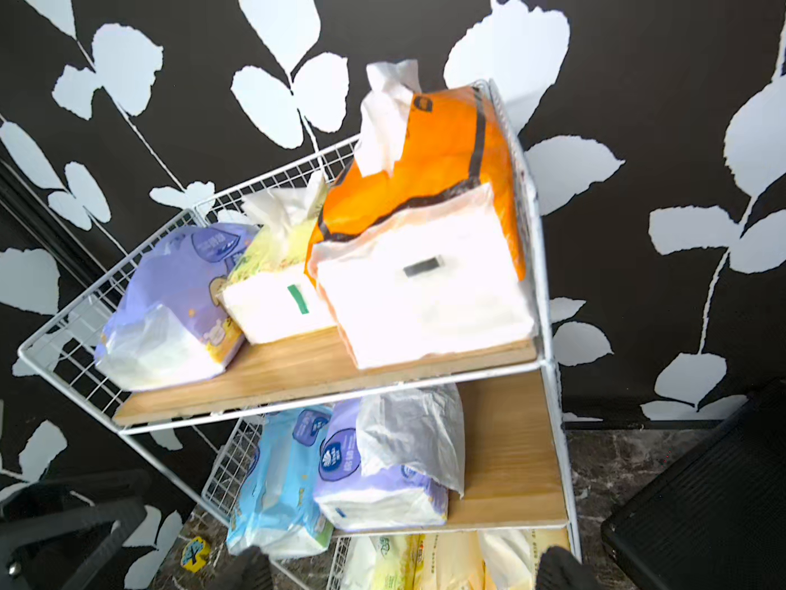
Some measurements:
The lateral correction needed for the lavender tissue pack seen at column 170, row 334 is to the left.
The axial distance from the jaws to the lavender tissue pack seen at column 170, row 334 is 14.2 centimeters.
Compared with the fingertips, the light blue pack seen at column 278, row 521 sits off to the side by 9.8 centimeters left.
Along the tool axis, the light blue pack seen at column 278, row 521 sits beyond the tool tip by 14.9 centimeters.
